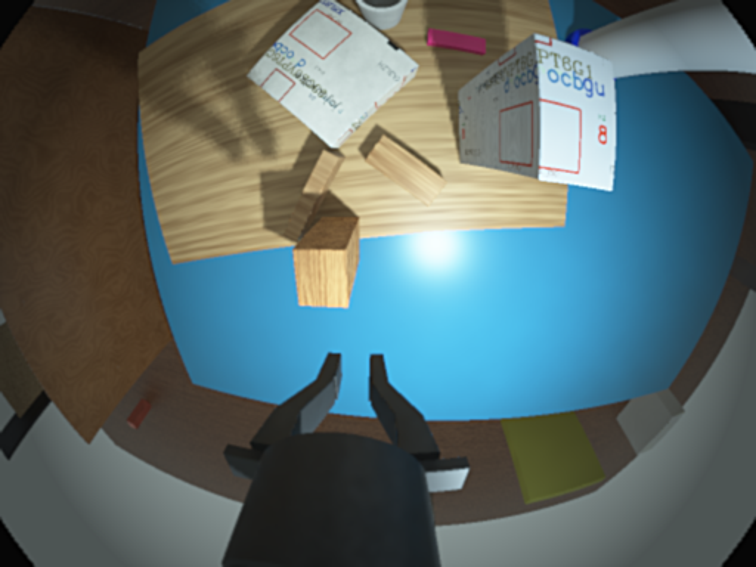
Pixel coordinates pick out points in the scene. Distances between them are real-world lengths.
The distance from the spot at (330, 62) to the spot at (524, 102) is 20 cm.
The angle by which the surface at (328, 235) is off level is 90 deg.
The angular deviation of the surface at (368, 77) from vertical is 90 deg.
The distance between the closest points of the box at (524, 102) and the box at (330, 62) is 5 cm.
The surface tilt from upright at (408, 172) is 90 deg.
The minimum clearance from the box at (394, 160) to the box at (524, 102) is 3 cm.
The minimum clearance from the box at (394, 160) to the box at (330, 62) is 3 cm.
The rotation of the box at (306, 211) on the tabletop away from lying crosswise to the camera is 60 deg.
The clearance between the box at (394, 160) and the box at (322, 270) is 6 cm.
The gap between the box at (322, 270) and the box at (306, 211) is 1 cm.
